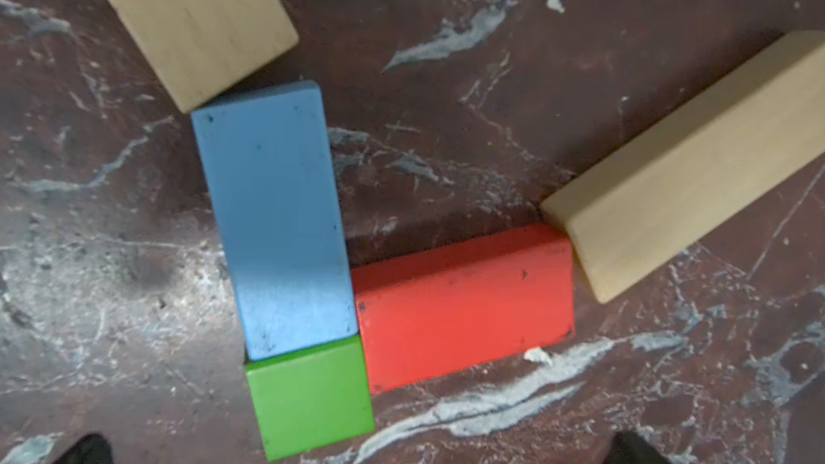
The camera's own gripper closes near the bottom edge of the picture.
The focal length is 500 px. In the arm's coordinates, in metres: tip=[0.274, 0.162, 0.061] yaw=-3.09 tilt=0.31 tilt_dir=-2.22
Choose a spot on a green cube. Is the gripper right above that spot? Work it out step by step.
Green cube: pixel (306, 386)
Where the gripper would land: (333, 349)
Offset right in the picture: about -0.008 m
Offset up in the picture: about -0.010 m
Picture right, in the arm's axes = (cos(yaw), sin(yaw)) = (cos(-3.09), sin(-3.09)) = (-0.999, -0.052)
Picture up, in the arm's axes = (-sin(yaw), cos(yaw)) = (0.052, -0.999)
Move = offset right * picture right + offset up * picture up = -0.008 * (-0.999, -0.052) + (-0.010) * (0.052, -0.999) = (0.007, 0.010) m
Target = tip + move = (0.274, 0.162) + (0.007, 0.010) = (0.281, 0.172) m
Distance to move = sqrt(0.007^2 + 0.010^2) = 0.012 m
Lined up (within 0.02 m)? 0.012 < 0.02, so yes
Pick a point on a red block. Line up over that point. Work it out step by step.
Red block: pixel (460, 305)
Where the gripper would land: (333, 349)
Offset right in the picture: about 0.034 m
Offset up in the picture: about 0.008 m
Picture right, in the arm's axes = (cos(yaw), sin(yaw)) = (cos(-3.09), sin(-3.09)) = (-0.999, -0.052)
Picture up, in the arm's axes = (-sin(yaw), cos(yaw)) = (0.052, -0.999)
Move = offset right * picture right + offset up * picture up = 0.034 * (-0.999, -0.052) + 0.008 * (0.052, -0.999) = (-0.034, -0.010) m
Target = tip + move = (0.274, 0.162) + (-0.034, -0.010) = (0.240, 0.152) m
Distance to move = sqrt((-0.034)^2 + (-0.010)^2) = 0.035 m
Already lined up (within 0.02 m)? 0.035 >= 0.02, so no
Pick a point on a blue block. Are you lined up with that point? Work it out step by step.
Blue block: pixel (262, 134)
Where the gripper would land: (333, 349)
Offset right in the picture: about -0.016 m
Offset up in the picture: about 0.053 m
Picture right, in the arm's axes = (cos(yaw), sin(yaw)) = (cos(-3.09), sin(-3.09)) = (-0.999, -0.052)
Picture up, in the arm's axes = (-sin(yaw), cos(yaw)) = (0.052, -0.999)
Move = offset right * picture right + offset up * picture up = -0.016 * (-0.999, -0.052) + 0.053 * (0.052, -0.999) = (0.019, -0.052) m
Target = tip + move = (0.274, 0.162) + (0.019, -0.052) = (0.293, 0.110) m
Distance to move = sqrt(0.019^2 + (-0.052)^2) = 0.055 m
Lined up (within 0.02 m)? 0.055 >= 0.02, so no
